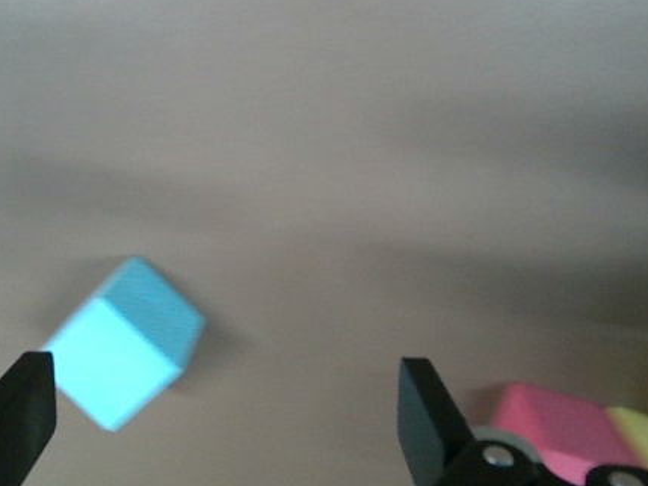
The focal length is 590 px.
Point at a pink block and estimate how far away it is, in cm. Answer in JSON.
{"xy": [570, 430], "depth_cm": 31.9}
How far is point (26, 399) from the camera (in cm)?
13.3
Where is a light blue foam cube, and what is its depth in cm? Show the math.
Pixel: (120, 349)
Endpoints: (71, 398), (177, 293)
Span in pixels = sqrt((177 - 71)^2 + (398 - 293)^2) = 149 px
Real span ≈ 8.2 cm
Distance from the camera = focal length * real span / span in pixels = 590 * 8.2 / 149 = 32.5 cm
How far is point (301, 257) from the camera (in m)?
0.353
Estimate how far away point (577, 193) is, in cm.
32.5
